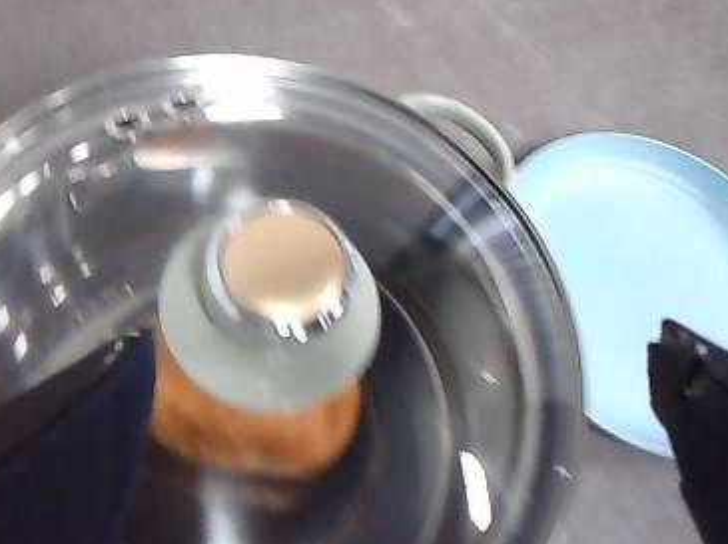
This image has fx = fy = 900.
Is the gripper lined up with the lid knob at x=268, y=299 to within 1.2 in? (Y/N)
N

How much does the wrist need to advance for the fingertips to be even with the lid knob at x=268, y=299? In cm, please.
12.6

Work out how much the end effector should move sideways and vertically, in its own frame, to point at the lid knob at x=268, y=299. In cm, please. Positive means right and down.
[-4.1, 6.0]

